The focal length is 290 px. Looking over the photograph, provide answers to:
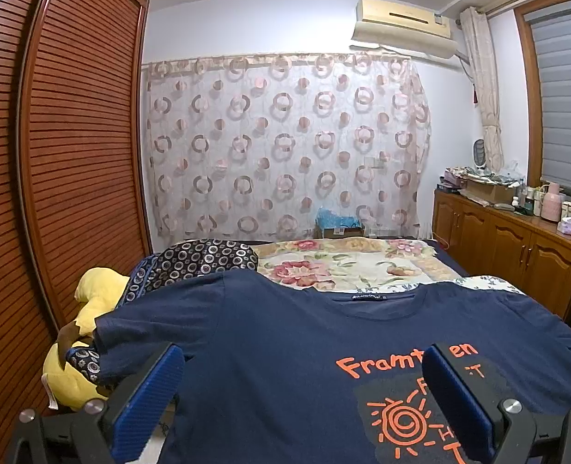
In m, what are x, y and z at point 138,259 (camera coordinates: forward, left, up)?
(1.177, 0.673, -0.111)

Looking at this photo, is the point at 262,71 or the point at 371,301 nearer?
the point at 371,301

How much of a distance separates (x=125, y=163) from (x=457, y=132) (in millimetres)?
2413

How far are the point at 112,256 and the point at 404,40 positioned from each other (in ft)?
7.78

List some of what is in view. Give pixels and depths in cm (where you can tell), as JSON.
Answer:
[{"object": "yellow plush toy", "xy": [75, 371]}, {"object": "patterned pillow", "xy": [201, 256], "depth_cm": 43.6}]

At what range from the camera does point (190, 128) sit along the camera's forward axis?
6.527ft

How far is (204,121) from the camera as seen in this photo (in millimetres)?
1982

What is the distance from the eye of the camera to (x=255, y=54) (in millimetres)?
1858

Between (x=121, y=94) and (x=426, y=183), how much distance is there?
221.1 centimetres

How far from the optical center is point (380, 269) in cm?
122.3

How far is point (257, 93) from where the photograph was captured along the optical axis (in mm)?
1947

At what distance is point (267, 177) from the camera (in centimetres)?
212.2

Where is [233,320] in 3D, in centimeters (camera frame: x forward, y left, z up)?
(30.9, 6.1, -10.0)

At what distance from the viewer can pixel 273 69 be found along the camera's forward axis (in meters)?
1.90

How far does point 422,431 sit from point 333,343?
16.8cm

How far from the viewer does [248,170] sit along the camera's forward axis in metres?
2.10

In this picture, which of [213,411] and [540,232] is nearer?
[213,411]

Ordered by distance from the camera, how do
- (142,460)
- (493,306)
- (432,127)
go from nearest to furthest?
(142,460) → (493,306) → (432,127)
